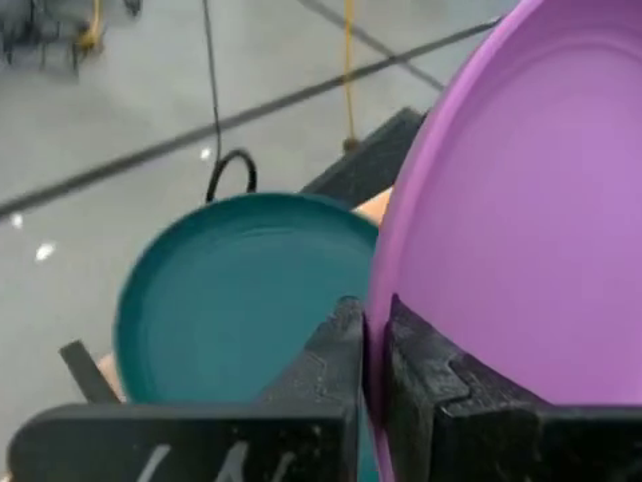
1. What's the length of the vector from the surface at (179, 174) to the surface at (95, 68)?
(A) 0.17m
(B) 0.77m
(C) 1.63m
(D) 0.36m
(B)
2. What's the length of the vector from the surface at (388, 146) to the surface at (331, 225)?
(A) 0.42m
(B) 0.83m
(B)
3. What's the length of the vector from the surface at (157, 63) to the surface at (335, 82)?
(A) 1.63m
(B) 0.87m
(B)
4. Does the surface at (335, 82) lie farther from the camera than the surface at (331, 225)?
(A) Yes
(B) No
(A)
5. Compute the depth of the surface at (95, 68) in camera coordinates.
(A) 1.98m
(B) 5.26m
(C) 3.22m
(A)
6. Say the depth of the surface at (157, 63).
(A) 1.41m
(B) 2.09m
(B)
